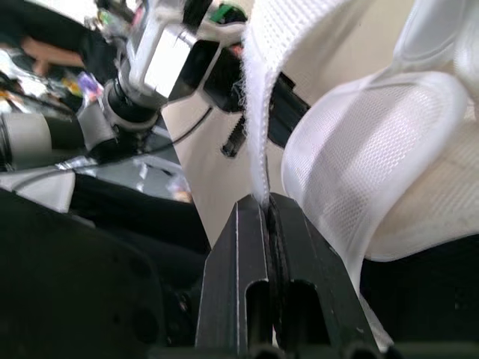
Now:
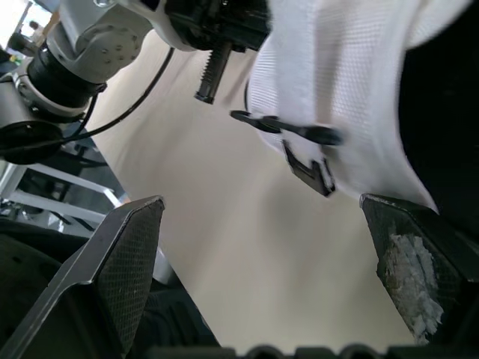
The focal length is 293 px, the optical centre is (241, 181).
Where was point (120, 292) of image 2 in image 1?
on the gripper
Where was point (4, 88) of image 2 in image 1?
[96, 109]
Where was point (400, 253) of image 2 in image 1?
on the gripper
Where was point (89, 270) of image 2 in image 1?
on the gripper
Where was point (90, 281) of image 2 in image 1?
on the gripper
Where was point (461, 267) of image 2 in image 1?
on the gripper
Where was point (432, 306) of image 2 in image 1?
on the gripper
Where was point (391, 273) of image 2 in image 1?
on the gripper
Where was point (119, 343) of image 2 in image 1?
on the gripper
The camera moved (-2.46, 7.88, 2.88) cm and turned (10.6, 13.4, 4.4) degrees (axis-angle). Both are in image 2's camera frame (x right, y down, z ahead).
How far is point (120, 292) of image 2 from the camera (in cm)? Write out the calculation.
In image 1: it moves with the camera, so can't triangulate
Estimated depth ≈ 6.7 cm
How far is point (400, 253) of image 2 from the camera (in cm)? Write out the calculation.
In image 1: it moves with the camera, so can't triangulate
Estimated depth ≈ 7.6 cm
